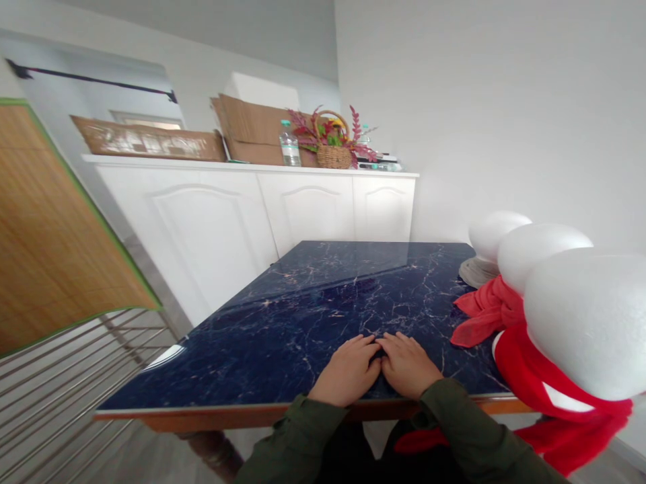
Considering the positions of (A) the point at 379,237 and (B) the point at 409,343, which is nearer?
(B) the point at 409,343

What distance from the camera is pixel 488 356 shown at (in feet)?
0.984

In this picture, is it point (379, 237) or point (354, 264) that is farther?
point (379, 237)

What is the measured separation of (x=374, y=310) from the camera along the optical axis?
19.21 inches

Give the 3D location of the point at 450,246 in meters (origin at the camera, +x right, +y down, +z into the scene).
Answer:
(0.588, 0.025, 0.880)

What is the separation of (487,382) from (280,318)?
430mm

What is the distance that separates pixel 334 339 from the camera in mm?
420

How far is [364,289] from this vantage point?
592 mm

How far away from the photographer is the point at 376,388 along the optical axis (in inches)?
11.98

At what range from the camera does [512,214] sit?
0.442 m

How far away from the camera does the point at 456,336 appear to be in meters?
0.354

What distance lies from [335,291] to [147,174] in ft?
2.572

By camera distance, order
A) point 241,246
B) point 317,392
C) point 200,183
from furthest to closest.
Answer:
1. point 241,246
2. point 200,183
3. point 317,392

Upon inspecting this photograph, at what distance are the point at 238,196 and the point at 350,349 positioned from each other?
86.6 centimetres

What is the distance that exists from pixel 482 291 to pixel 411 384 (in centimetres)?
33.8

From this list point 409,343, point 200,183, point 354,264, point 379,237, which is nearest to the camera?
point 409,343

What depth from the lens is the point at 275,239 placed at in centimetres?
109.7

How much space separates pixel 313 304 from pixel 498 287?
0.447 metres

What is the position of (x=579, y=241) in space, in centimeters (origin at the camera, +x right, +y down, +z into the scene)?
(44.8, -0.3, 25.5)

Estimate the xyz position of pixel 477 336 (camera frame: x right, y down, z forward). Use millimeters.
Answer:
(296, 251, 340)

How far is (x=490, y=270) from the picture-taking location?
48.3 cm

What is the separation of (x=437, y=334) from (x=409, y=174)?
1102 mm

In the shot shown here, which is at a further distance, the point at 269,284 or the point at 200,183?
the point at 200,183
